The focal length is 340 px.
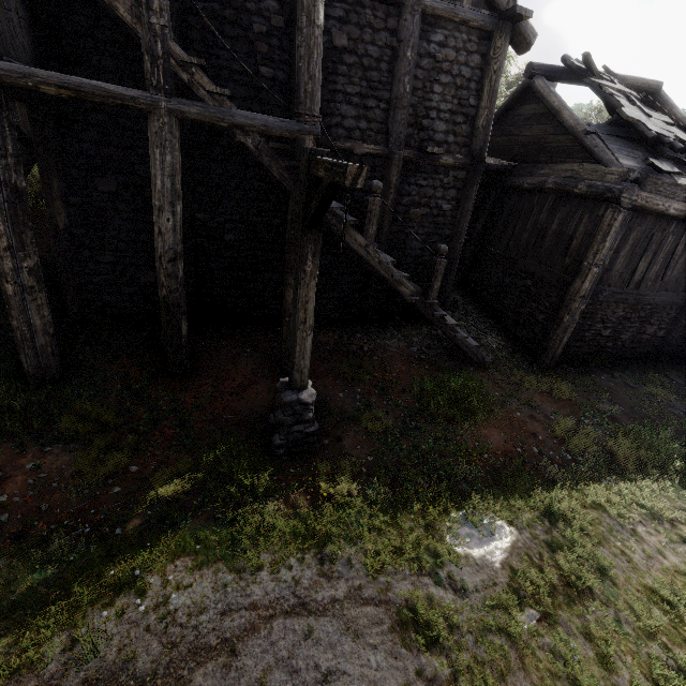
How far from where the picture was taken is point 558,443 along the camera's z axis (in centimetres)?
761

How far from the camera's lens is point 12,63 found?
4.77m

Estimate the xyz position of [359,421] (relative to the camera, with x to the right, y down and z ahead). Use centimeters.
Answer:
(35, 166, 725)

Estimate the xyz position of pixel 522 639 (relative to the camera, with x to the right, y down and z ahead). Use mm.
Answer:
(2090, 3449, 3992)

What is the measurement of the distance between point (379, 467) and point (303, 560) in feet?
7.09

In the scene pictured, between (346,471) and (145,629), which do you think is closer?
(145,629)

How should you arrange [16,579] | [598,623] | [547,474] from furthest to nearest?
[547,474] → [598,623] → [16,579]

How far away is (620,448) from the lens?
7.36m

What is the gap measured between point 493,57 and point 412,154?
2.82 meters

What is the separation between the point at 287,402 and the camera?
5617 millimetres

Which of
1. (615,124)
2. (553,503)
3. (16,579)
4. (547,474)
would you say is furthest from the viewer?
(615,124)

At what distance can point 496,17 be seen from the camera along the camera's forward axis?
7969mm

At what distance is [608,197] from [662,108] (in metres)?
5.24

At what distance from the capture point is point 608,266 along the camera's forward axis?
9594 mm

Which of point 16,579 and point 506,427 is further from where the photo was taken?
point 506,427

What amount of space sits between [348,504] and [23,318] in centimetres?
647

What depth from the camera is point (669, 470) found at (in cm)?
722

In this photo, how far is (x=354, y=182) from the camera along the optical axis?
10.6 ft

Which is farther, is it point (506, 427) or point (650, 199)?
point (650, 199)

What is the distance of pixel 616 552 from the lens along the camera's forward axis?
528 cm

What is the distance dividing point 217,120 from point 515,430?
27.8 feet

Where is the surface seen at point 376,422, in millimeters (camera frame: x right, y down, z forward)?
(693, 1639, 7039)

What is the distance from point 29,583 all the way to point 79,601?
25.6 inches
